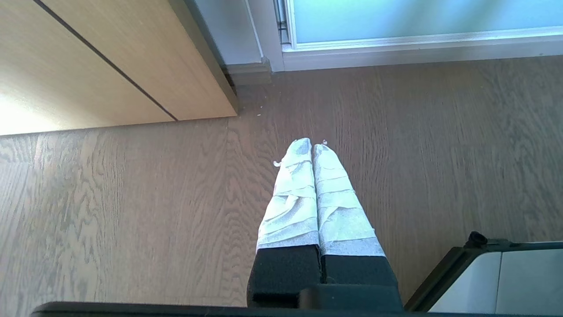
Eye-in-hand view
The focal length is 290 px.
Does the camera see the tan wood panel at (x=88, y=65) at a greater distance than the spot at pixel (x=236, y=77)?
no
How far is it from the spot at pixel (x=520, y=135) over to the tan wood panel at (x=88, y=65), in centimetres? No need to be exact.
94 cm
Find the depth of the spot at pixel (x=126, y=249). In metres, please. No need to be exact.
0.70 m
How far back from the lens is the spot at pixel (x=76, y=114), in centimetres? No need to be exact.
68 cm
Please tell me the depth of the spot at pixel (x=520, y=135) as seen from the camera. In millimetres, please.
688 mm
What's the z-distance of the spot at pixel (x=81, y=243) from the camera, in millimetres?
712 mm
